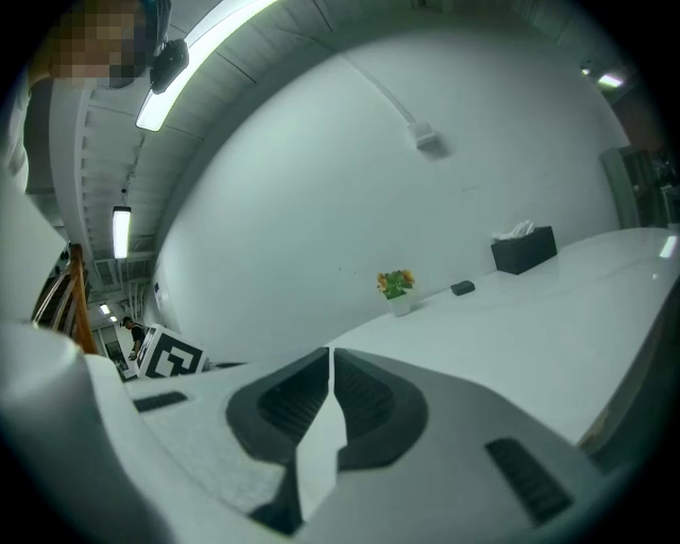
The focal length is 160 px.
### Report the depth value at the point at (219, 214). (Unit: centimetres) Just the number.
92.8

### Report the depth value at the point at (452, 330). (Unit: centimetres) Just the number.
28.8

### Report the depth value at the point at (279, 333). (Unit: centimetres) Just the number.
83.5

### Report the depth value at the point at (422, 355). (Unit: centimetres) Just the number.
26.5

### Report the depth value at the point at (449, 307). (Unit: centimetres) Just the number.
38.5

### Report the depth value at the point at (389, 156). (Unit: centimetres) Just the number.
52.0

